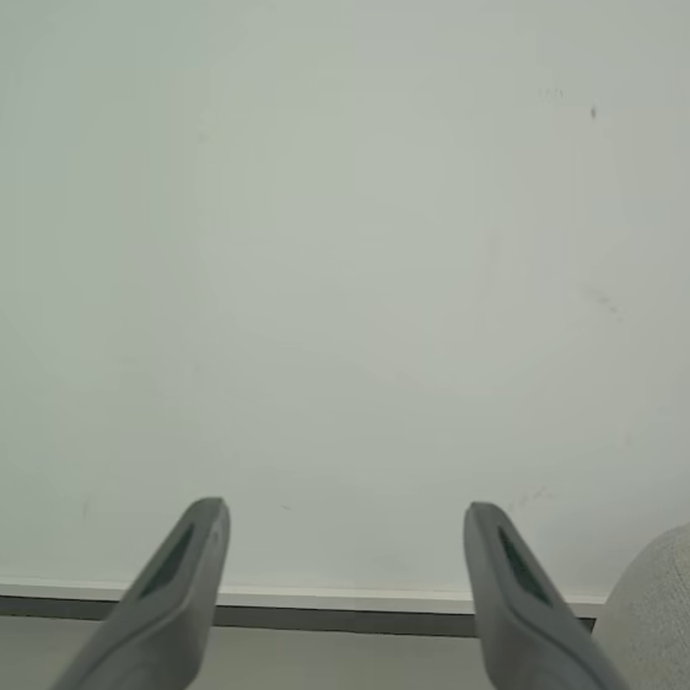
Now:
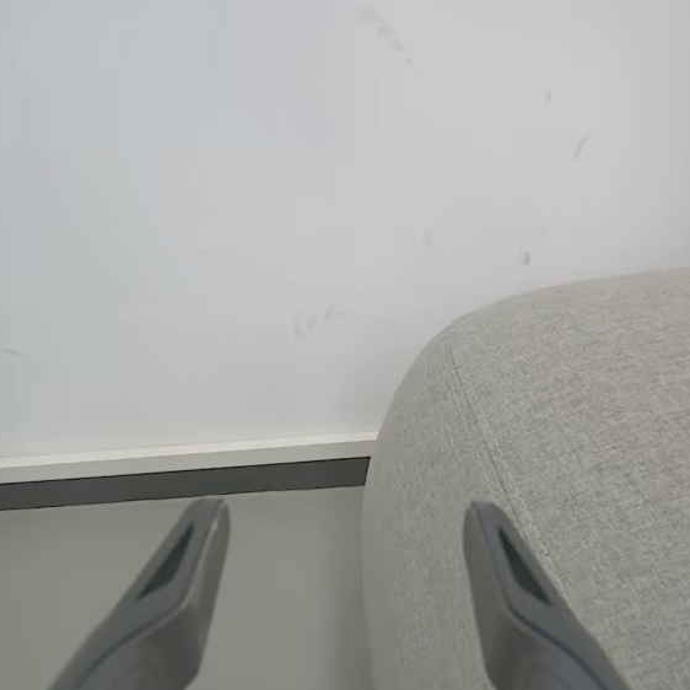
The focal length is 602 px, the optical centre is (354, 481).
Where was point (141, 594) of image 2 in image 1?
on the gripper
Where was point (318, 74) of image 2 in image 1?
[554, 334]
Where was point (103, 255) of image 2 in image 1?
[376, 449]
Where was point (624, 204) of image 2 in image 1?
out of view
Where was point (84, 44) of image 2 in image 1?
[391, 318]
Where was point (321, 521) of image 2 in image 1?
hidden
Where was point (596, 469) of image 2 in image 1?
out of view
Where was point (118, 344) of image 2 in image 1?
[373, 511]
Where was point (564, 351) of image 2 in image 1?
out of view
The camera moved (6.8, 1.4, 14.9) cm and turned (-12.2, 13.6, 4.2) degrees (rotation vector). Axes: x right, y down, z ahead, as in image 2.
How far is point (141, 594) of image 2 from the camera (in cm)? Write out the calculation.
In image 1: it moves with the camera, so can't triangulate
Depth by eye ≈ 8.6 cm
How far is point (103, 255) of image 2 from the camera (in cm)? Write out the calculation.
In image 1: (376, 449)
Lens distortion: small
Corrected for the turn = (376, 449) rotated by (12.2, -13.6, -4.2) degrees = (222, 318)
Parallax in x = 222 - 103 = 119 px
Pixels from centre = 222 - 354 = -132 px
Depth = (focal length · move right - pixels from centre · move ahead) / parallax = (602 · 6.8 - (-132) · 14.9) / 119 = (4093.6 - (-1966.8)) / 119 = 6060.4 / 119 = 50.9 cm
